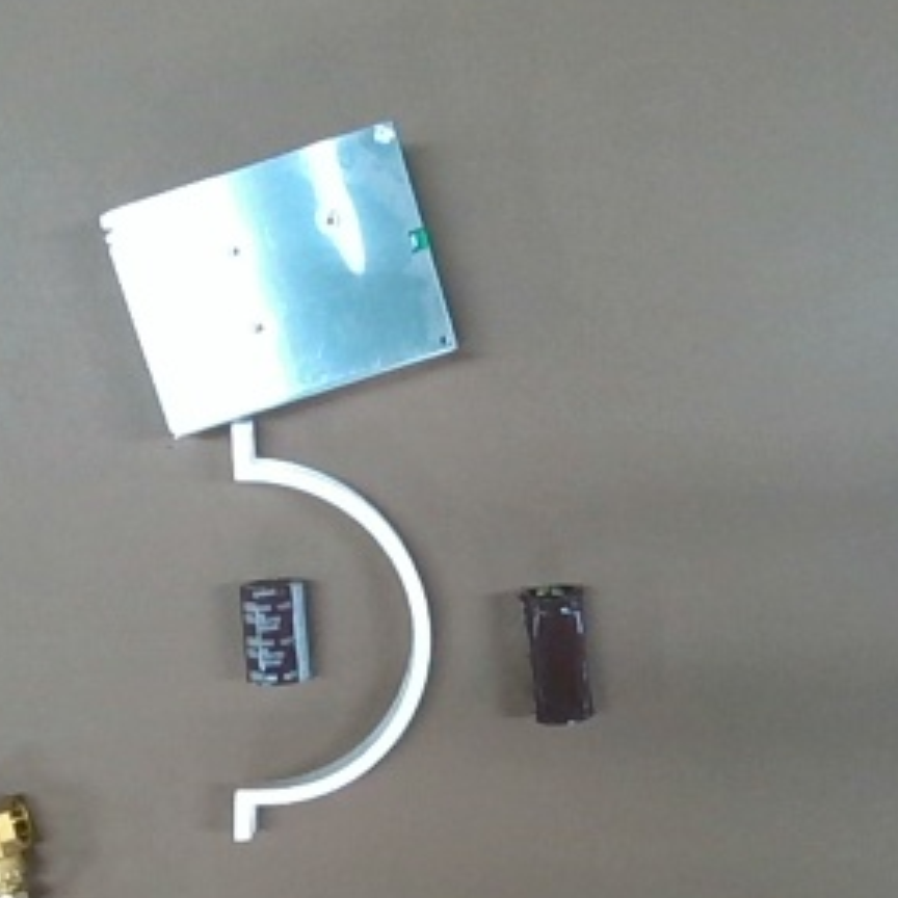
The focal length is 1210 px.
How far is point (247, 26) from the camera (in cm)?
53.0
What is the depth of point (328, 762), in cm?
59.6
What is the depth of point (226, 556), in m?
0.576
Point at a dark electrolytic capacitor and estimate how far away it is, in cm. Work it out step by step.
Pixel: (556, 615)
Edges: (550, 588), (568, 721)
Size in the image = √((568 - 550)² + (721 - 588)²) = 134 px
Actual size ≈ 6.2 cm
Depth = focal length · actual size / size in the image = 1210 · 6.2 / 134 = 56.0 cm
